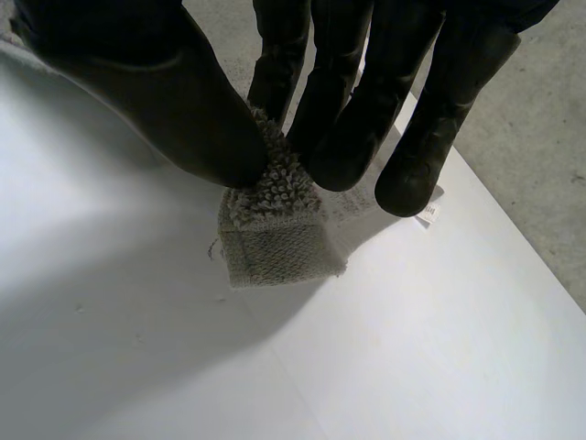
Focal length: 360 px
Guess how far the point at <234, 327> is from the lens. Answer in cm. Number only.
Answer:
17.5
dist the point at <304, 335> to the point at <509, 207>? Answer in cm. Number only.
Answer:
52.5
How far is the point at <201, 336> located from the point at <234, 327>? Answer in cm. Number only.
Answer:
1.8
